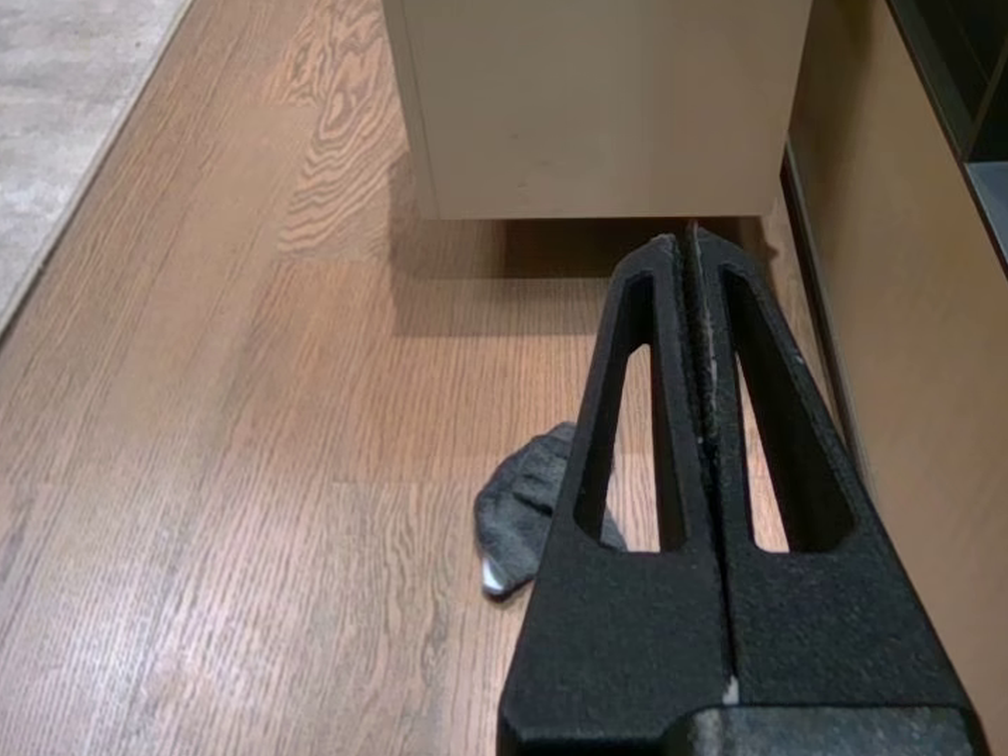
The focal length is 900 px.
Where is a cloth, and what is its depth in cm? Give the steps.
Pixel: (532, 497)
Opposite edges: (490, 596), (532, 440)
Span in the image = √((532 - 490)² + (596 - 440)²) = 162 px
Physical span ≈ 14.6 cm
Depth = focal length · physical span / span in the image = 900 · 14.6 / 162 = 81.1 cm
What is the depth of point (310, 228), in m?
1.12
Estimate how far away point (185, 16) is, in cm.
144.7
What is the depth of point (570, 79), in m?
0.84
